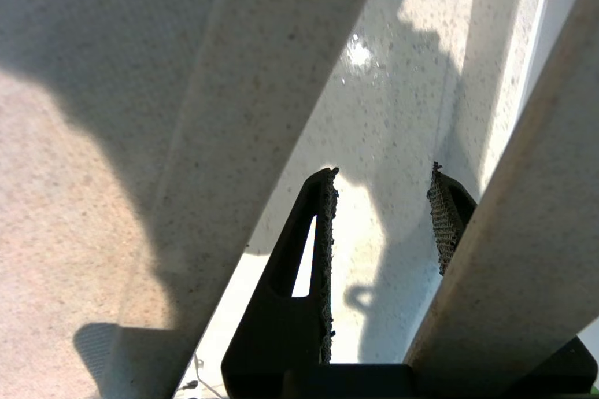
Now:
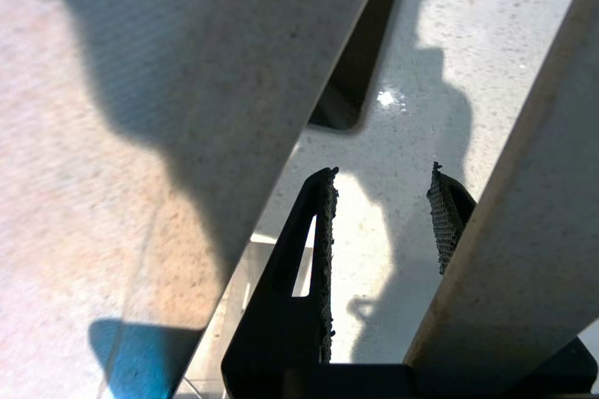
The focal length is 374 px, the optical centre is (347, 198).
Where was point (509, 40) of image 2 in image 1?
out of view
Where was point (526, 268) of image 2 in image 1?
on the gripper
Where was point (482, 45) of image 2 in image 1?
out of view
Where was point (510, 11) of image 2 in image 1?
out of view
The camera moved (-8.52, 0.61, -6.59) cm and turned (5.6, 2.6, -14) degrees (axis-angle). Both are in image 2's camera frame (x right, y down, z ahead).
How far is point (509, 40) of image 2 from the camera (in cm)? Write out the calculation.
Same point in image 1: out of view, so can't triangulate
Estimated depth ≈ 28.3 cm
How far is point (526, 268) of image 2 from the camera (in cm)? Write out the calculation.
Same point in image 1: it moves with the camera, so can't triangulate
Estimated depth ≈ 6.0 cm
